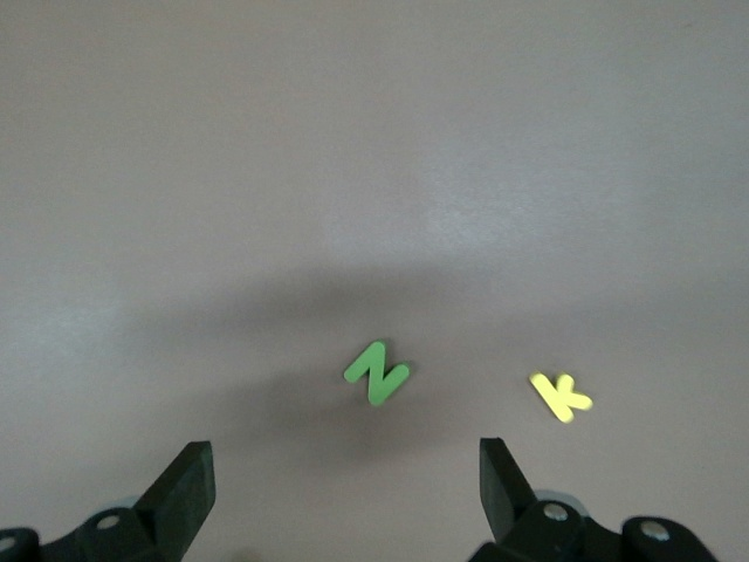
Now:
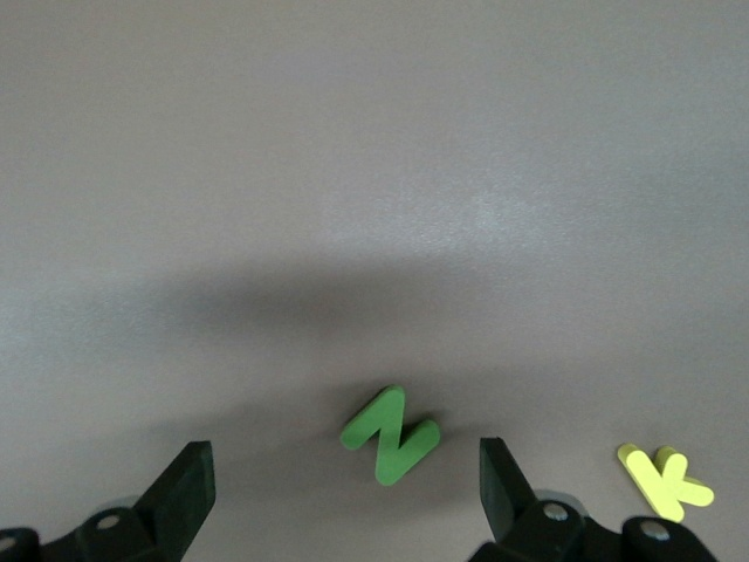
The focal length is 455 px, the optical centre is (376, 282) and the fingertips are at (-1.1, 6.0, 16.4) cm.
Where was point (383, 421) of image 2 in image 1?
[371, 363]
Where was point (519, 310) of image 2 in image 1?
[459, 286]
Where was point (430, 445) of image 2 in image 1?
[403, 378]
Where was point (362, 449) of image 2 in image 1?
[358, 381]
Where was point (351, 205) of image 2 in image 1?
[344, 221]
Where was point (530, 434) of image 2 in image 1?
[471, 368]
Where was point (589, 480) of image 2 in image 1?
[510, 395]
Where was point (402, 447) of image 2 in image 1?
[384, 380]
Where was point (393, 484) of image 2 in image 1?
[381, 404]
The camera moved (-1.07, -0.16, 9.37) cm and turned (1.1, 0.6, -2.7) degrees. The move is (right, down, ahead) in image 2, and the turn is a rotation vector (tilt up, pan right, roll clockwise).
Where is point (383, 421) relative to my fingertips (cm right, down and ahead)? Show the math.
In image 1: (371, 363)
Lens distortion: small
With the camera's turn undone = (371, 363) rotated by (-1.1, -0.6, 2.7) degrees = (362, 372)
Shift in y = 372 - 421 = -49 px
Pixels from centre = 372 - 282 = 90 px
Depth = (focal length * move down - pixels from centre * move ahead) / shift = (455 * (-0.16) - 90 * 9.37) / (-49) = (-72.8 - 843.3) / (-49) = -916.1 / (-49) = 18.7 cm
Right of the camera = (x - centre x) * depth / focal length = (383 - 376) * 18.7 / 455 = 0.3 cm
Down from the camera = (y - centre y) * depth / focal length = (421 - 282) * 18.7 / 455 = 5.7 cm
Offset = (right, down, depth) - fingertips = (0.3, 5.7, 18.7) - (-1.1, 6.0, 16.4) = (1.4, -0.3, 2.3) cm
Between the fingers? no
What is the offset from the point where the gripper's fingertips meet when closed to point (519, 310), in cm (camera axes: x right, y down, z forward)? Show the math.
In image 1: (459, 286)
Lens distortion: small
With the camera's turn undone = (459, 286) rotated by (-1.1, -0.6, 2.7) degrees = (454, 299)
Shift in x = 454 - 519 = -65 px
Pixels from centre = 454 - 376 = 78 px
Depth = (focal length * move right - pixels from centre * move ahead) / shift = (455 * (-1.07) - 78 * 9.37) / (-65) = (-486.85 - 730.86) / (-65) = -1217.71 / (-65) = 18.7 cm
Right of the camera = (x - centre x) * depth / focal length = (519 - 376) * 18.7 / 455 = 5.9 cm
Down from the camera = (y - centre y) * depth / focal length = (310 - 282) * 18.7 / 455 = 1.2 cm
Offset = (right, down, depth) - fingertips = (5.9, 1.2, 18.7) - (-1.1, 6.0, 16.4) = (7.0, -4.8, 2.3) cm
Between the fingers? no
